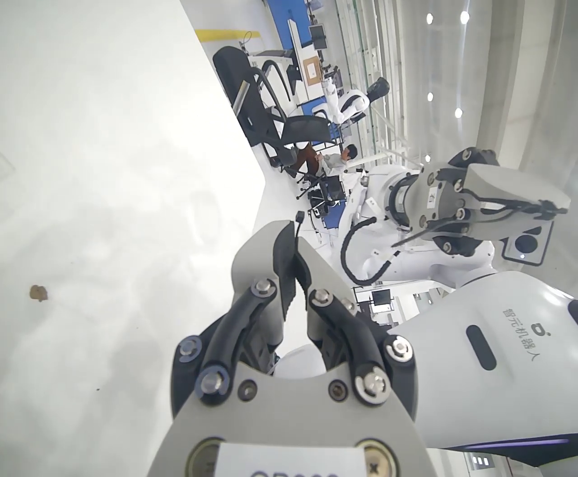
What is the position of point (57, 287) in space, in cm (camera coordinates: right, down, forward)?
(-19.6, 4.1, 16.6)

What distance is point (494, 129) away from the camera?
4130 mm

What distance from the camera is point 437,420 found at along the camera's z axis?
313 millimetres

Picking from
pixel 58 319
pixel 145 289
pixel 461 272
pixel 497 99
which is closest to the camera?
pixel 58 319

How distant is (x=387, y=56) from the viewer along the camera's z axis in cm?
481.8

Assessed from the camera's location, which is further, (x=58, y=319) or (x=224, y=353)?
(x=58, y=319)

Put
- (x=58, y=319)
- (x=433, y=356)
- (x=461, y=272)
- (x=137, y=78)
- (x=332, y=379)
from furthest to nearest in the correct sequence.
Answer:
1. (x=461, y=272)
2. (x=433, y=356)
3. (x=137, y=78)
4. (x=58, y=319)
5. (x=332, y=379)

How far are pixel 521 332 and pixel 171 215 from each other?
21.29 inches

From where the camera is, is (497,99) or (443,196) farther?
(497,99)

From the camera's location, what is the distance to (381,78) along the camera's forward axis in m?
2.14

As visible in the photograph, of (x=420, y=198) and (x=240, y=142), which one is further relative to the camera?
(x=240, y=142)

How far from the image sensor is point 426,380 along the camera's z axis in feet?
1.12

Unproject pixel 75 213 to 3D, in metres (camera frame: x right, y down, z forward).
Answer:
(-0.204, -0.023, 0.190)

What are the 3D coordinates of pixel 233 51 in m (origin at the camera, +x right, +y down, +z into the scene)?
(-0.304, -0.925, 1.024)

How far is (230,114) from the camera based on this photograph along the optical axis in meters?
0.56

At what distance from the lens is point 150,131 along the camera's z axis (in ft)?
0.97

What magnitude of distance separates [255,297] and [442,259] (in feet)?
1.80

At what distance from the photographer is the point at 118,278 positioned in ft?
0.71

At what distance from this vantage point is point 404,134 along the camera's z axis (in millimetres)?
5653

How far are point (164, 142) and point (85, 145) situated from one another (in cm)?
12.1

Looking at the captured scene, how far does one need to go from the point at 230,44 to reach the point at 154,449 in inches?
129.13

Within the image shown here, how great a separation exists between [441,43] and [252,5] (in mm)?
3899

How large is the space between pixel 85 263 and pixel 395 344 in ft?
0.84
